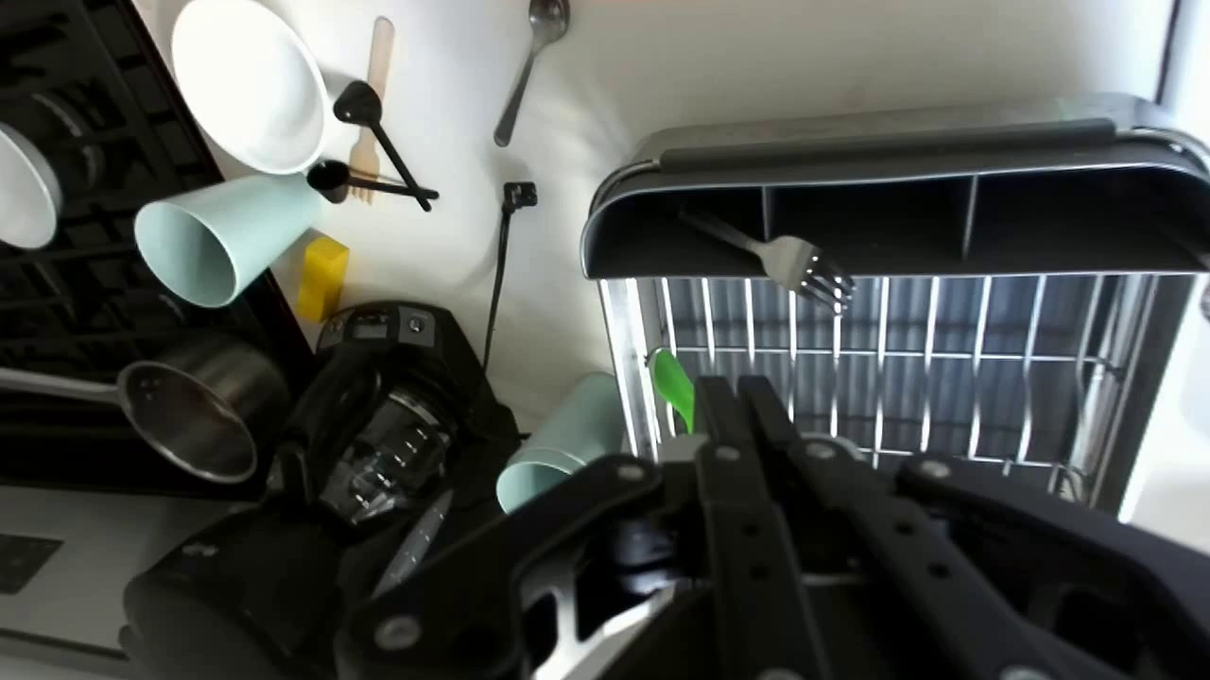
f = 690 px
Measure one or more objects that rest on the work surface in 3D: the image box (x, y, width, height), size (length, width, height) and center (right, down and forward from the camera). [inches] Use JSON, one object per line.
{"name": "yellow sponge", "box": [295, 236, 54, 87], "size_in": [3.1, 1.3, 1.1], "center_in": [-10.4, -2.3, 26.0]}

